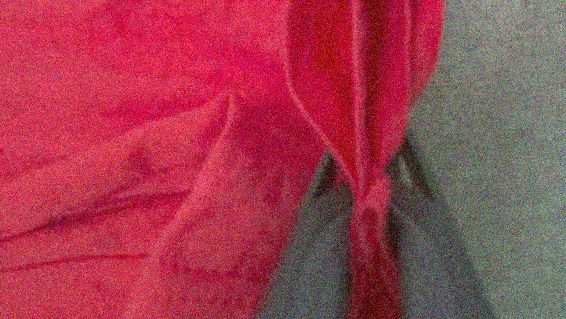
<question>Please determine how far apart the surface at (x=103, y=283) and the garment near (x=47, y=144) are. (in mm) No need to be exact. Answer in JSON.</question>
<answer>{"estimate_mm": 41}</answer>
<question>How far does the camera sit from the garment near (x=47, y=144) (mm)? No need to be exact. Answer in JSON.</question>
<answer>{"estimate_mm": 141}</answer>
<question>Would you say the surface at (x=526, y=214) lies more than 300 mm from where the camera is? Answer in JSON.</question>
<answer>{"estimate": false}</answer>
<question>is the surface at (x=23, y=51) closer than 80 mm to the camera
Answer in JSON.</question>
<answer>{"estimate": false}</answer>
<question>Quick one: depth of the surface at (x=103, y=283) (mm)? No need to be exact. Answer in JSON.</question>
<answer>{"estimate_mm": 140}</answer>
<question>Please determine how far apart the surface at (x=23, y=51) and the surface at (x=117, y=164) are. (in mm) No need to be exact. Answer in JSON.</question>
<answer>{"estimate_mm": 46}</answer>
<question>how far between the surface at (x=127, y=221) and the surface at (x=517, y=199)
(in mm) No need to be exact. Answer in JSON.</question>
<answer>{"estimate_mm": 107}</answer>
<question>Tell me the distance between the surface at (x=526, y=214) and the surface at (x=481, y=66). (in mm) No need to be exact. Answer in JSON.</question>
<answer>{"estimate_mm": 43}</answer>
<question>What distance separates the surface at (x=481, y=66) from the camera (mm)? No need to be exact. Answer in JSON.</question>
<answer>{"estimate_mm": 122}</answer>
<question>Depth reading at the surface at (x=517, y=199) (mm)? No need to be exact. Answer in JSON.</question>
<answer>{"estimate_mm": 122}</answer>
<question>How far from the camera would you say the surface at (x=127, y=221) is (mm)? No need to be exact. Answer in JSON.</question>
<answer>{"estimate_mm": 139}</answer>
